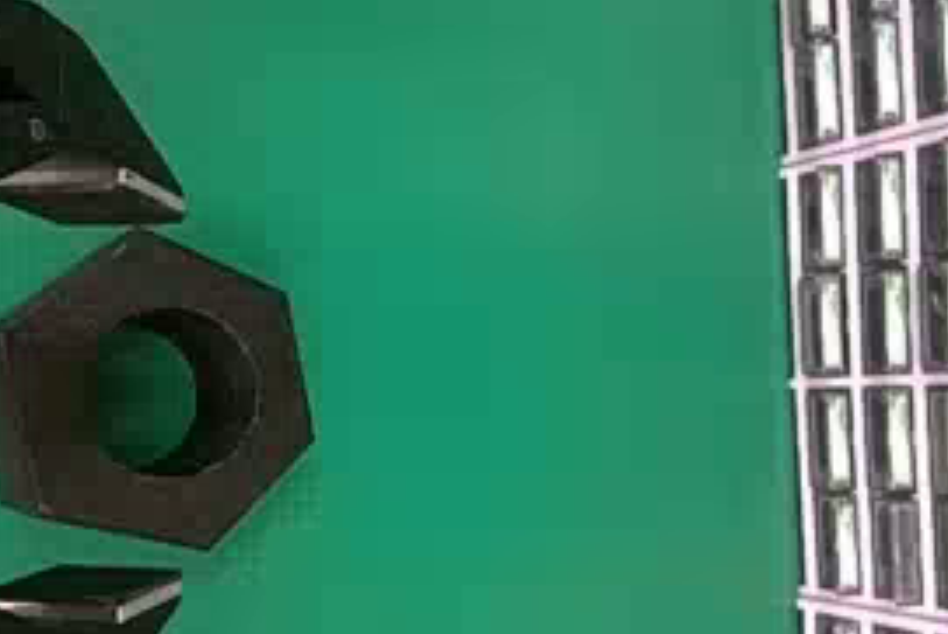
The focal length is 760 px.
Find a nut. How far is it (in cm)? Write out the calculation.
Pixel: (264, 383)
Edge pixels: (106, 248), (173, 542)
Size in pixels = √((173 − 106)² + (542 − 248)²) = 302 px
Actual size ≈ 8.5 cm
Distance from the camera = focal length × actual size / size in pixels = 760 × 8.5 / 302 = 21.4 cm
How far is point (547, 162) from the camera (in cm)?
40.6
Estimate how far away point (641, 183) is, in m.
0.463
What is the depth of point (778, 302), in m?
0.573
